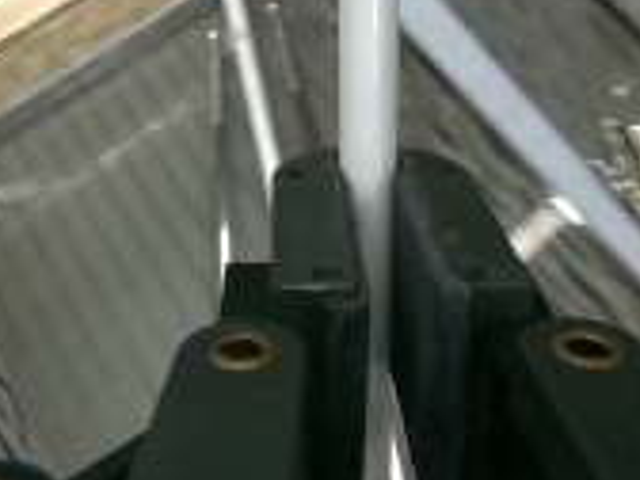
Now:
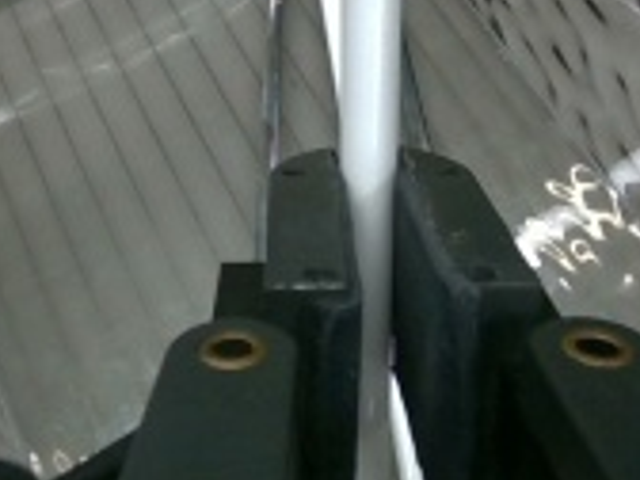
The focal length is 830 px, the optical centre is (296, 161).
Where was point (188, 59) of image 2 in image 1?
[153, 166]
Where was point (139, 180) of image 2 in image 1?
[125, 267]
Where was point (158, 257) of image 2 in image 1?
[144, 324]
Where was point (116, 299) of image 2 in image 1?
[116, 359]
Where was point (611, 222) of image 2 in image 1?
hidden
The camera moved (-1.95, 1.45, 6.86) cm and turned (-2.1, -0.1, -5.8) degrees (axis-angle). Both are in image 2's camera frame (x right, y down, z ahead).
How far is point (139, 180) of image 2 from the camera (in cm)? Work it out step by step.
Match in image 1: (125, 267)
Lens distortion: small
Without the rotation = (125, 267) rotated by (2.1, 0.1, 5.8) degrees = (119, 219)
Parallax in y = 219 − 180 = 39 px
Pixels from centre = 219 − 161 = 58 px
Depth = (focal length × move down − pixels from centre × move ahead) ÷ parallax = (830 × 1.45 − 58 × 6.86) ÷ 39 = (1203.5 − 397.88) ÷ 39 = 805.62 ÷ 39 = 20.7 cm
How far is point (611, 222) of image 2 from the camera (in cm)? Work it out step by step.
Match in image 1: hidden, so can't triangulate
Depth by eye ≈ 19.0 cm
